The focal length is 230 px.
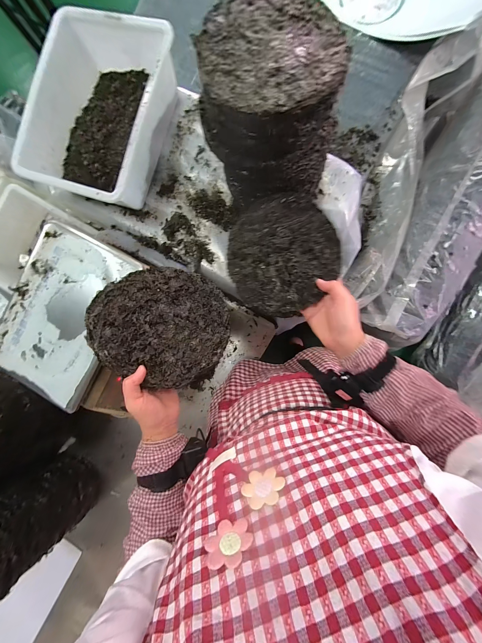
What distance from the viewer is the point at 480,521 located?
171 mm

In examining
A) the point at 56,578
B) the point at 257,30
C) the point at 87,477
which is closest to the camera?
the point at 257,30

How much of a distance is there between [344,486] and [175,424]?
10.29 inches

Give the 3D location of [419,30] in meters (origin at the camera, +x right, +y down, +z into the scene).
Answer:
(0.434, -0.706, 0.553)

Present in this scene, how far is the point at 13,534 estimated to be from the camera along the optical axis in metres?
0.511

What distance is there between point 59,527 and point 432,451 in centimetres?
88.0

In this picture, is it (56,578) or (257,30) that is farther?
(56,578)

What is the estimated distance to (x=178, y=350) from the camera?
1.180 feet

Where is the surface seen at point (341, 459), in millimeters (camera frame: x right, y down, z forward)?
(99, 135, 223)

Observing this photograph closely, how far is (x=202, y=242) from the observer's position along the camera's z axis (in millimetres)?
548

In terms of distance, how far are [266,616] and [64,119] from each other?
2.992ft

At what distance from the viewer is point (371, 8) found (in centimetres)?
58.4

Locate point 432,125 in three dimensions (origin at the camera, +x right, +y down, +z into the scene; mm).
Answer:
(530, -542, 632)

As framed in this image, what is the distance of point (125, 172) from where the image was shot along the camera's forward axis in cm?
46.4

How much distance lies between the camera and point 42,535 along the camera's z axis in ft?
1.829

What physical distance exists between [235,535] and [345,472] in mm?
111

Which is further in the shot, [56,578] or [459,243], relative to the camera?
[56,578]

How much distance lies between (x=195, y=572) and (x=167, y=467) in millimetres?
165

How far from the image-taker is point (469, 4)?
0.544 m

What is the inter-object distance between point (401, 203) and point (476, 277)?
79.8 centimetres

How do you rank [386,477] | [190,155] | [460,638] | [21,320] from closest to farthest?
[460,638]
[386,477]
[21,320]
[190,155]

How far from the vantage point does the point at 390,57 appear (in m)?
0.570

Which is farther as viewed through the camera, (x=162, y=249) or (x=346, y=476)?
(x=162, y=249)
